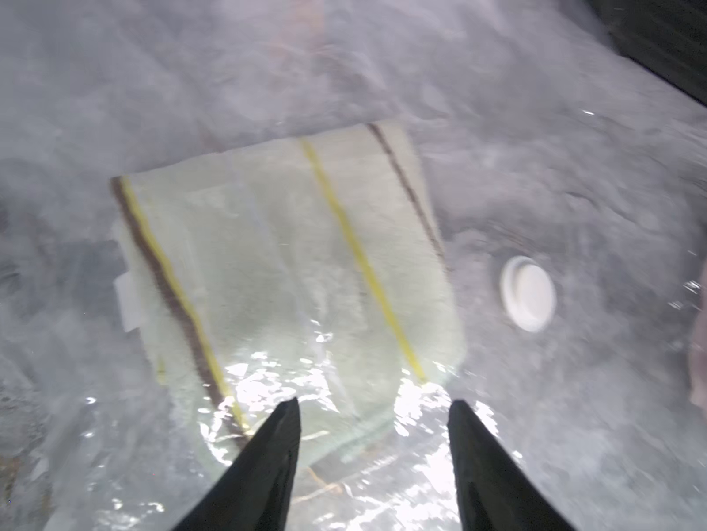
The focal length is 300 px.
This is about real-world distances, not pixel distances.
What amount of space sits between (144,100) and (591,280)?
37.7 centimetres

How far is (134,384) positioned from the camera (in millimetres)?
195

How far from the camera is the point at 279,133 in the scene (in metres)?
0.23

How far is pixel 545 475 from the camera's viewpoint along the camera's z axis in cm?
21.5

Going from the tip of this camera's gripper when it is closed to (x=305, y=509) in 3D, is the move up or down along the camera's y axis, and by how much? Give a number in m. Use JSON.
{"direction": "down", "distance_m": 0.096}

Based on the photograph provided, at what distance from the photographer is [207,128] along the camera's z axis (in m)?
0.22

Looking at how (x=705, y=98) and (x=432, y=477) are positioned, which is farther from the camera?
(x=705, y=98)

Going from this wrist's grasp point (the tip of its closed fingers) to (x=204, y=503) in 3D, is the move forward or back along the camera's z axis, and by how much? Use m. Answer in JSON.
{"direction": "back", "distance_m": 0.033}

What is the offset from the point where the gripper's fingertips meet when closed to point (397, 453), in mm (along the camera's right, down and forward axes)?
(23, 73, 109)

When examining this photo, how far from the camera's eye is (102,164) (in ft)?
0.69

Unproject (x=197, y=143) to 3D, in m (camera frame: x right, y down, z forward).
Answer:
(-0.111, -0.083, 0.220)

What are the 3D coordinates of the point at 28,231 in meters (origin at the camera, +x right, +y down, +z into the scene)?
(-0.203, -0.021, 0.202)

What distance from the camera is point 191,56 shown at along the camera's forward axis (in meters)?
0.23

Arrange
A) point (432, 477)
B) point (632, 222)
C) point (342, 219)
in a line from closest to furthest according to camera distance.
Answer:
point (342, 219) → point (432, 477) → point (632, 222)

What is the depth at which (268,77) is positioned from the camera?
0.766 feet

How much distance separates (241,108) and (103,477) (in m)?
0.24

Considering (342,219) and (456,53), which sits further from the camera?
(456,53)

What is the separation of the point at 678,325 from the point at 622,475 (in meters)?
0.14

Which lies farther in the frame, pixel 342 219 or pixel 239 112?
pixel 239 112

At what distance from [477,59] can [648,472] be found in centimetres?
35.5

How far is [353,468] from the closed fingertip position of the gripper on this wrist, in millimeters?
131

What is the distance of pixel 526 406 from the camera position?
220mm

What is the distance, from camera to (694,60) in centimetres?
24.8

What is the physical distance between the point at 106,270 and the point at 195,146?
9.5cm

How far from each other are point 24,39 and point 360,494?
1.217 feet

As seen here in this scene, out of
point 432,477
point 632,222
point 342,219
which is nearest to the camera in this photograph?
point 342,219

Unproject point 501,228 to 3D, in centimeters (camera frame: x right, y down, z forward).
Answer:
(12.5, -3.0, 23.9)
